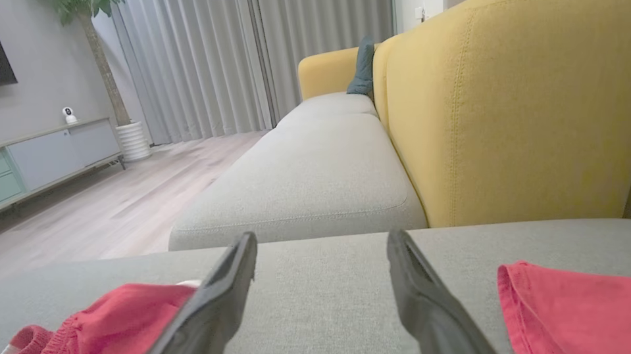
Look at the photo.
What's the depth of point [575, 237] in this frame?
The z-distance from the camera to point [575, 237] is 38 centimetres.
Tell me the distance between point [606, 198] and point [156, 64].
distance from point [606, 198] to point [156, 64] is roughly 427 centimetres
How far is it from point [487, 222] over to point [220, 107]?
Going straight from point [487, 222] to point [220, 107] covers 379 centimetres.
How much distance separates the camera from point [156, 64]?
The photo places point [156, 64] at a depth of 387 centimetres.
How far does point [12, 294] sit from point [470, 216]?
Straight-line distance, point [470, 216] to point [12, 294]: 75 centimetres.
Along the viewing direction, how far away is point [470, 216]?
In this image, the depth of point [470, 216] is roughly 55 centimetres.
